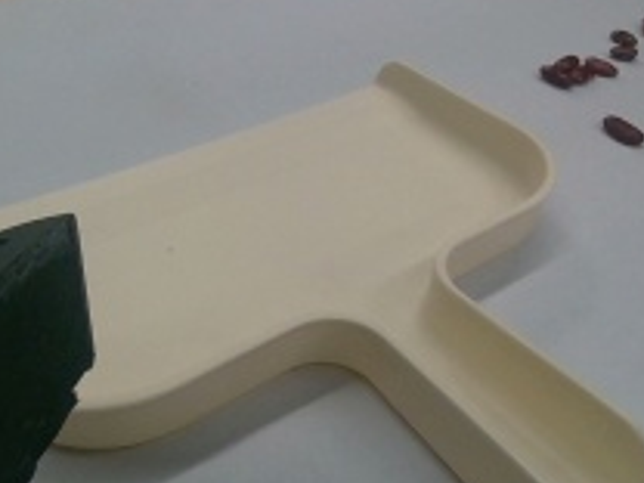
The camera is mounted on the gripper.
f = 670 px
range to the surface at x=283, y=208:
21.2 centimeters
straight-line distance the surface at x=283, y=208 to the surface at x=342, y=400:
7.3 centimeters
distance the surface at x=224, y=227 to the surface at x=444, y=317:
7.4 centimeters
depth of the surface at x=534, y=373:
14.8 centimeters
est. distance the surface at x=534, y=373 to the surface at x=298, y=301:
6.5 centimeters
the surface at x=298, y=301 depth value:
18.3 centimeters
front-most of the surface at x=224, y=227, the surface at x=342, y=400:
the surface at x=342, y=400
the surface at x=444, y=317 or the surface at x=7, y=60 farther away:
the surface at x=7, y=60
